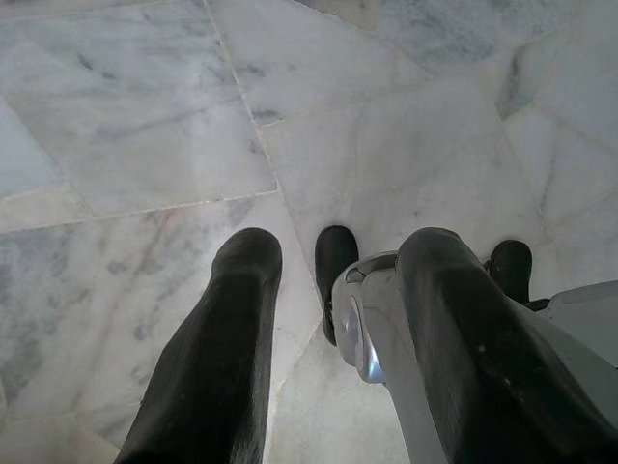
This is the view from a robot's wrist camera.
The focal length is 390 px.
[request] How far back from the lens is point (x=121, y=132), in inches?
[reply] 23.6
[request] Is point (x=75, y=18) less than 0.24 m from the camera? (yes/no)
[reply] No.
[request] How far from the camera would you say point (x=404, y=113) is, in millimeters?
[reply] 611
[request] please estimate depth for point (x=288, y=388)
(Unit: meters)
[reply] 0.630
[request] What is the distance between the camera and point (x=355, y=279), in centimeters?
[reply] 34.9
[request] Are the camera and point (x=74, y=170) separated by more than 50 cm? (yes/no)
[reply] Yes.
